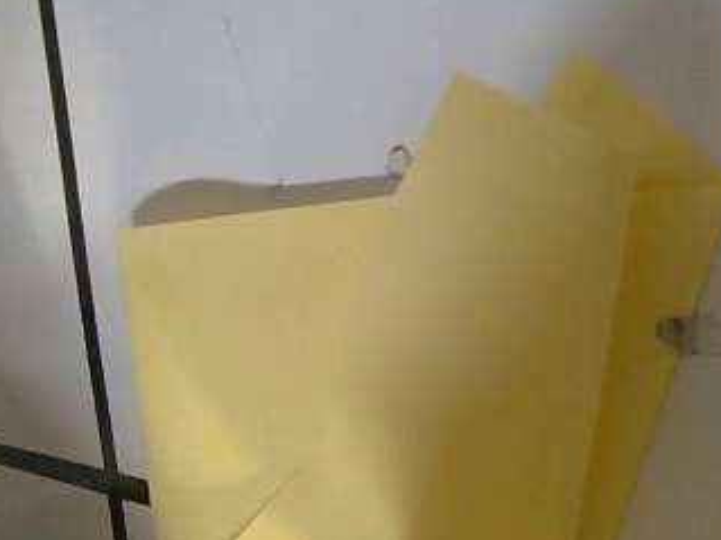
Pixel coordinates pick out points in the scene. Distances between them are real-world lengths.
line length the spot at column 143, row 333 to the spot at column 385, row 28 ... 5.3 centimetres.
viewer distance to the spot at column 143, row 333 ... 11.7 centimetres.
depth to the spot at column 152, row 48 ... 11.2 centimetres.
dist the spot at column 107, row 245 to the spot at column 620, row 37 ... 7.9 centimetres.
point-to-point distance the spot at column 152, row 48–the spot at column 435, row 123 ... 4.7 centimetres.
